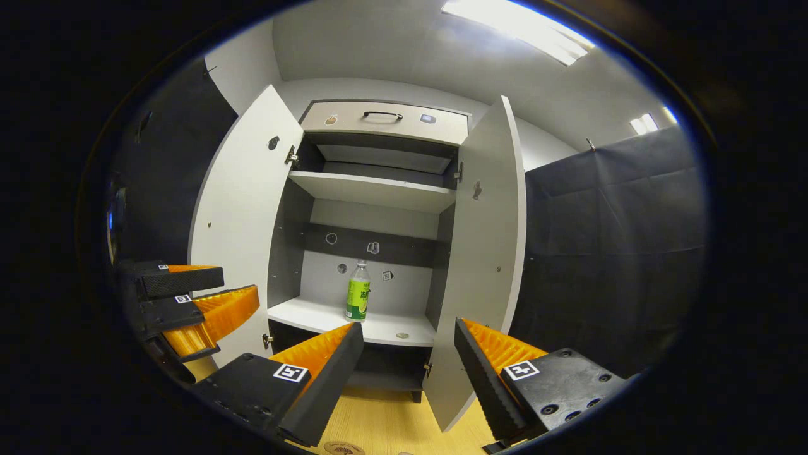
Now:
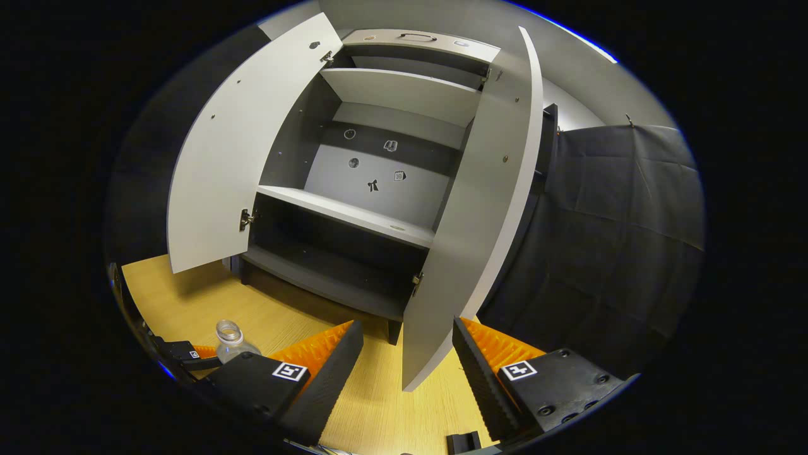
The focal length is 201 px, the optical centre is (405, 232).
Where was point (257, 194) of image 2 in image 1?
[269, 321]
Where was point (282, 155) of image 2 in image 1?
[277, 276]
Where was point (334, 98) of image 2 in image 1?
[306, 196]
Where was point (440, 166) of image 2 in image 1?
[423, 260]
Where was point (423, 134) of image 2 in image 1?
[401, 230]
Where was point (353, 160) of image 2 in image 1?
[341, 266]
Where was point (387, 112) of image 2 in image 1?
[362, 210]
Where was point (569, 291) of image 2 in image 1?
[558, 325]
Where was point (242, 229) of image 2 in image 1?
[267, 346]
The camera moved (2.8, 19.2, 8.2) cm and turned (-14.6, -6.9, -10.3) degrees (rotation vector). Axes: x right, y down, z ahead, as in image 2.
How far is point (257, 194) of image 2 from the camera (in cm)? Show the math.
Match in image 1: (269, 321)
Lens distortion: too large to triangulate
Depth by eye ≈ 41.1 cm
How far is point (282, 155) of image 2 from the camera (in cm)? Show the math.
Match in image 1: (277, 276)
Lens distortion: too large to triangulate
Depth by eye ≈ 44.8 cm
